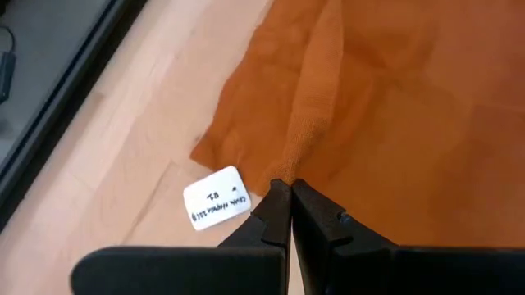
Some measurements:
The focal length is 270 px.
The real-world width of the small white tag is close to 35 millimeters.
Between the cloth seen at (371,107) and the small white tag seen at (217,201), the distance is 130 millimeters.
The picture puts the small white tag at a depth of 200 millimeters.
